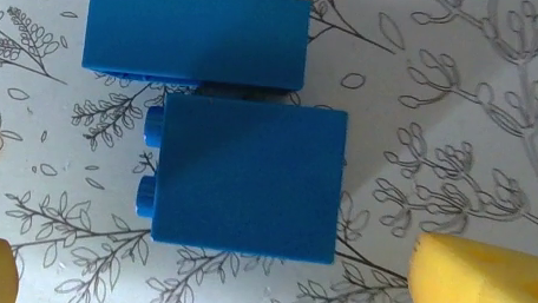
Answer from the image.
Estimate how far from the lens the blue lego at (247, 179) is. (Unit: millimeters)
Along the camera's viewing axis, the blue lego at (247, 179) is 95 mm out.
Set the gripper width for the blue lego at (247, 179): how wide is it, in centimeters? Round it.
The blue lego at (247, 179) is approximately 4 cm in width.
